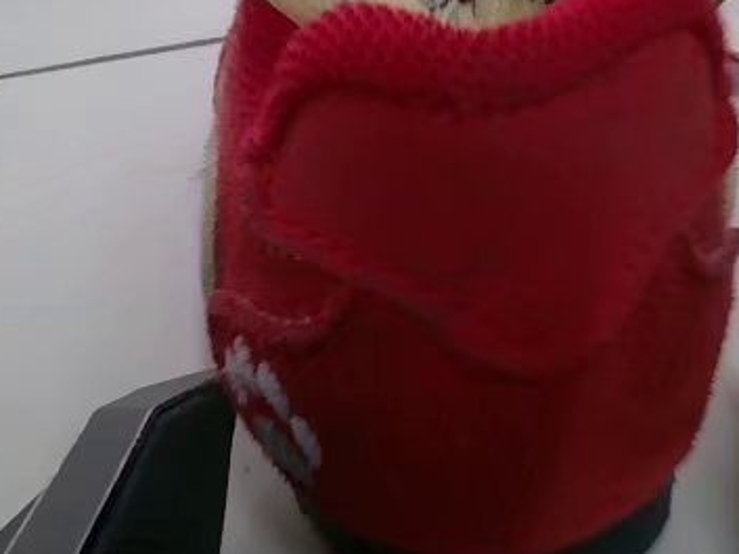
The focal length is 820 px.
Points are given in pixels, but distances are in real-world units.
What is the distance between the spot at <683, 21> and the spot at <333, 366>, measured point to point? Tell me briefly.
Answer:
Close to 4.0 cm.
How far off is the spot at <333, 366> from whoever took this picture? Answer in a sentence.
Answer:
It's 7.2 cm away.
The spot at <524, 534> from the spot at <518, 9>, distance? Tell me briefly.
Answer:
Estimated: 4.9 cm.
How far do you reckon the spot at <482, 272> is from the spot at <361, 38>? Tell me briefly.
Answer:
About 2.1 cm.
